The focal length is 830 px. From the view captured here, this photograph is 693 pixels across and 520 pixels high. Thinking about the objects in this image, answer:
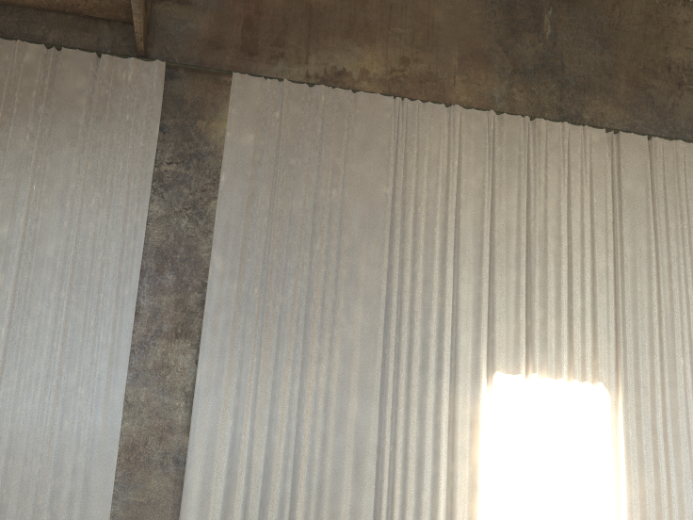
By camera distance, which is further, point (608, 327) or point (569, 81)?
point (569, 81)

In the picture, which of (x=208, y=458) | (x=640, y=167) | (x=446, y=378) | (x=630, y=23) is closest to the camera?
(x=208, y=458)

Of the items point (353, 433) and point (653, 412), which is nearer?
point (353, 433)

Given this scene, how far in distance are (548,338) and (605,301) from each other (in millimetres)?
1167

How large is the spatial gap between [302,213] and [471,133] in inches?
120

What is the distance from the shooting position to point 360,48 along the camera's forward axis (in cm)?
1367

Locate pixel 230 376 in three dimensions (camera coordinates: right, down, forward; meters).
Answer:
(-1.58, 1.58, 11.15)

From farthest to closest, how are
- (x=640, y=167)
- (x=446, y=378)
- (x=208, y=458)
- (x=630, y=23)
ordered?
(x=630, y=23), (x=640, y=167), (x=446, y=378), (x=208, y=458)

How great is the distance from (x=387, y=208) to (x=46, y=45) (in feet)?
18.0

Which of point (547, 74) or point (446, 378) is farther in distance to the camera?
point (547, 74)

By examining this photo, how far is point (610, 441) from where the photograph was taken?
11751 mm

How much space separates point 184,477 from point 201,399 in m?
1.05

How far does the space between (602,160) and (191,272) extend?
6679 millimetres

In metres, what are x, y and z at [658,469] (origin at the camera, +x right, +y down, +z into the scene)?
(4.51, 3.01, 11.64)

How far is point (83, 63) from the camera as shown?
1257 cm

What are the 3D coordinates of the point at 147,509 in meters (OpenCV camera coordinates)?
(-2.61, 3.23, 10.46)

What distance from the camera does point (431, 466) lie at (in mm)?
11146

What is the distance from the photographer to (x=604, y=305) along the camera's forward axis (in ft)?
41.2

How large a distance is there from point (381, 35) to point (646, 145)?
15.1ft

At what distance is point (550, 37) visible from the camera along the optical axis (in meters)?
14.4

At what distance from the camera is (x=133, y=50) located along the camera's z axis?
13.0 meters

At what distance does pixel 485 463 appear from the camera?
447 inches

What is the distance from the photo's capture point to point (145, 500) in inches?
413
